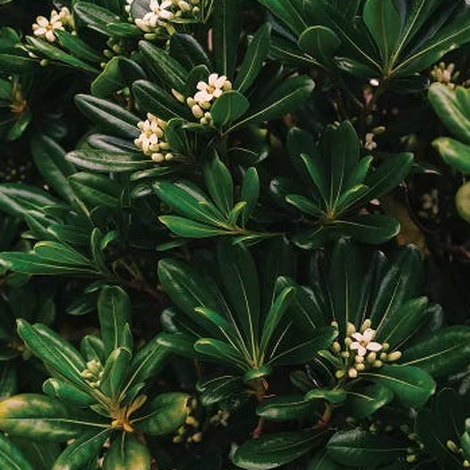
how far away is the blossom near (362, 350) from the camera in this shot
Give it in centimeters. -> About 92.5 centimeters
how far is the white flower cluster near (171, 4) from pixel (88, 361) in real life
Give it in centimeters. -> About 23.1 centimeters
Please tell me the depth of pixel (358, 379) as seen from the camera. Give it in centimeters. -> About 93.1 centimeters
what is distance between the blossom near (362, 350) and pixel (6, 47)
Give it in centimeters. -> About 32.8 centimeters
